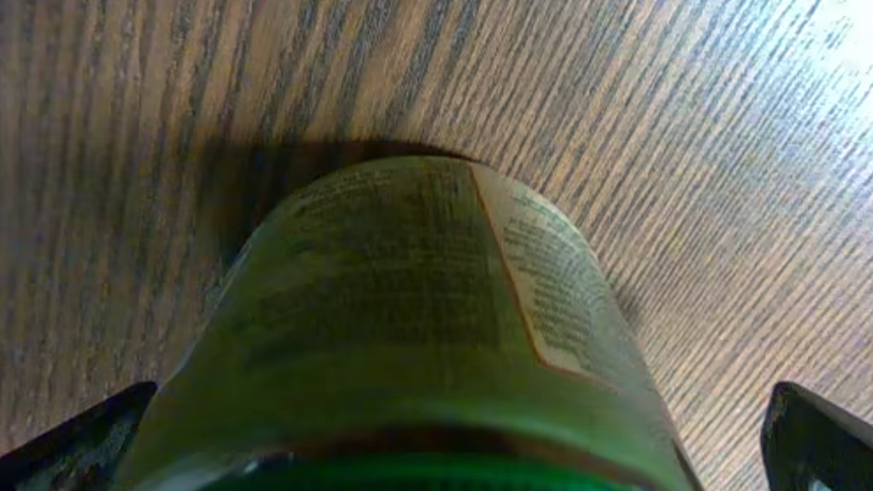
The separation between the fingertips and the green-lidded jar measures 2 inches.
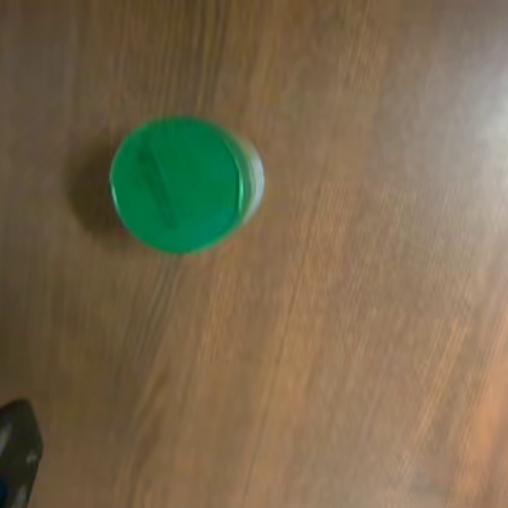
The separation between the fingertips and the green-lidded jar measures 6 inches.
